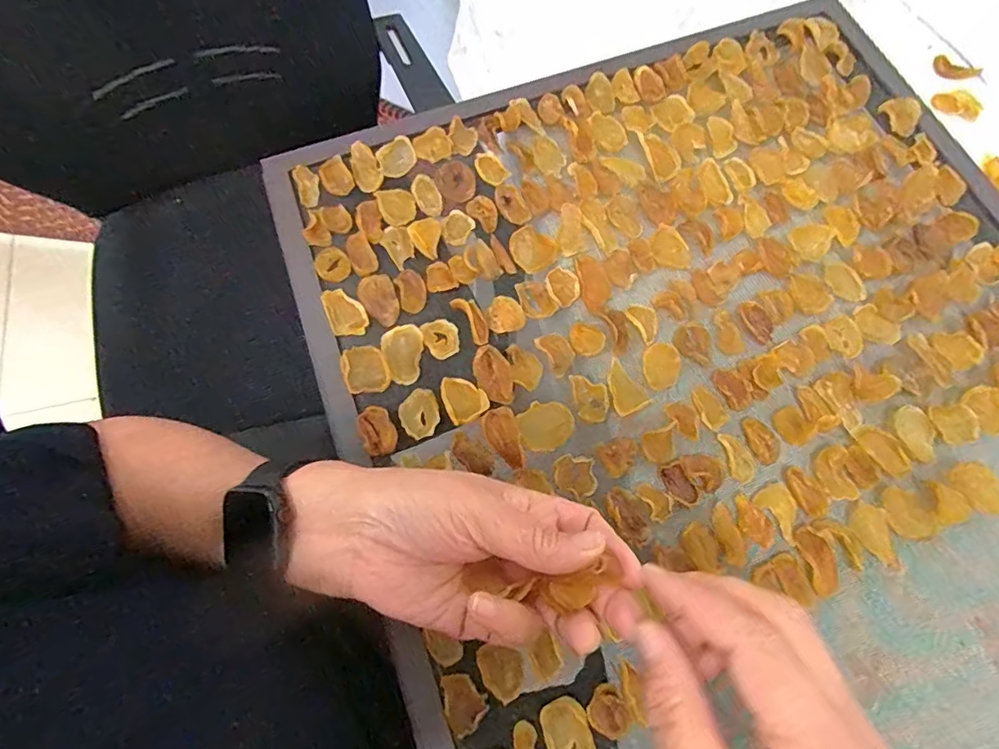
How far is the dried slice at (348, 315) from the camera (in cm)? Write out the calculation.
Endpoints: (325, 312), (366, 312)
True span ~ 2.7 cm
Apparent span = 366 - 325 = 41 px
Focal length ~ 540 px
Distance = focal length * true span / apparent span = 540 * 2.7 / 41 = 35.6 cm
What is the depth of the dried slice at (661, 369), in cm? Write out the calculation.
Endpoints: (661, 342), (661, 390)
True span ~ 3.2 cm
Apparent span = 390 - 342 = 48 px
Distance = focal length * true span / apparent span = 540 * 3.2 / 48 = 36.0 cm
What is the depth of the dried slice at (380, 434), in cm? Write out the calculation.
Endpoints: (376, 405), (376, 457)
True span ~ 3.1 cm
Apparent span = 457 - 405 = 52 px
Distance = focal length * true span / apparent span = 540 * 3.1 / 52 = 32.2 cm
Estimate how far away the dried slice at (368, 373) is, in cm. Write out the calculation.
Endpoints: (341, 370), (388, 370)
True span ~ 3.0 cm
Apparent span = 388 - 341 = 47 px
Distance = focal length * true span / apparent span = 540 * 3.0 / 47 = 34.5 cm
